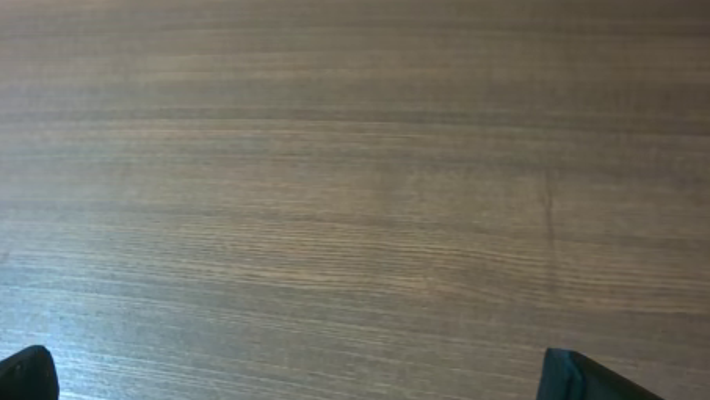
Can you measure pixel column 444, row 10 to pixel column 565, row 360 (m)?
The distance of pixel column 444, row 10 from pixel column 565, row 360 is about 0.459 m.
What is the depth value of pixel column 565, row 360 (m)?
Looking through the camera, pixel column 565, row 360 is about 0.095 m away.
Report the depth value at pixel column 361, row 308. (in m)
Along the camera's viewing axis, pixel column 361, row 308 is 0.311 m out.
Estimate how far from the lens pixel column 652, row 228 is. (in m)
Judging by eye, pixel column 652, row 228 is 0.335 m from the camera.
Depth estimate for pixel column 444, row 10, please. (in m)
Seen from the camera, pixel column 444, row 10 lies at a depth of 0.499 m.
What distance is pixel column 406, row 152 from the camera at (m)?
The distance between the camera and pixel column 406, row 152 comes out to 0.387 m.
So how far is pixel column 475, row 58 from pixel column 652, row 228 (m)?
The segment joining pixel column 475, row 58 and pixel column 652, row 228 has a length of 0.198 m.
